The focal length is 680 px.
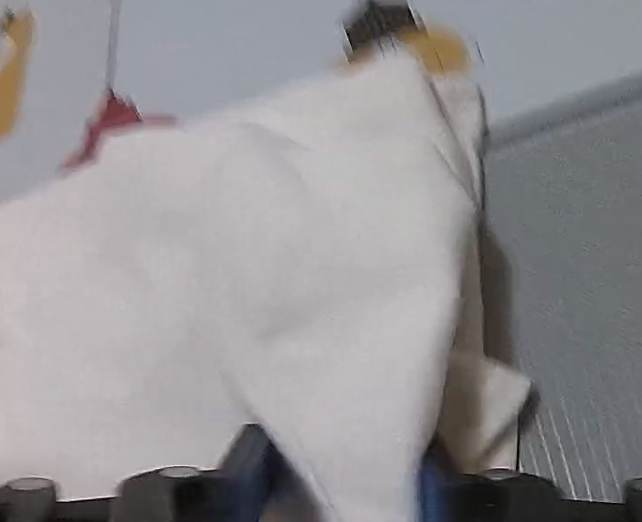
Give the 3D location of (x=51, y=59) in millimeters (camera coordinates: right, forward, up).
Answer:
(-160, 372, 120)

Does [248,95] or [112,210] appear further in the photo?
[248,95]

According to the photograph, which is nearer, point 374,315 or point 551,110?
point 374,315

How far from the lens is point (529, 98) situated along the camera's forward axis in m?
0.233

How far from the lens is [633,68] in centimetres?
22.1

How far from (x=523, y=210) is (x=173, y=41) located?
20.3cm

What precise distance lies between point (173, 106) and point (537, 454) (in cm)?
21.9

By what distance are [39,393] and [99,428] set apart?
0.088 ft

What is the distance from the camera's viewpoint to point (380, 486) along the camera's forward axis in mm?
140

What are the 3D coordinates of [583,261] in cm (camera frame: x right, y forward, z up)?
(8.0, 20.0, 0.0)

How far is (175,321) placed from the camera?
179 millimetres

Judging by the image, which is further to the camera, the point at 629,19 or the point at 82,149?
the point at 82,149

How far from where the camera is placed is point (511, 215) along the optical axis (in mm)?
216

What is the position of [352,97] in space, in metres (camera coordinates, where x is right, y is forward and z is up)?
(0.009, 0.205, 0.050)

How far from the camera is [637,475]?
16.6cm

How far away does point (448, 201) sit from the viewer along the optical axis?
171mm

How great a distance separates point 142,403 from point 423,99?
12.5cm

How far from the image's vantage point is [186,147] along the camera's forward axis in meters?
0.204

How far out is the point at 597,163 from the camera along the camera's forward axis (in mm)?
212

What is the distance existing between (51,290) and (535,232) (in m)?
0.154

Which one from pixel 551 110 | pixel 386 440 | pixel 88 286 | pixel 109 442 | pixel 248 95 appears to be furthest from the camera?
pixel 248 95

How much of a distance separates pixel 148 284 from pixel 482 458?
0.105 m

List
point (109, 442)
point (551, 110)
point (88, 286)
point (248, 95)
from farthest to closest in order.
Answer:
point (248, 95) → point (551, 110) → point (88, 286) → point (109, 442)
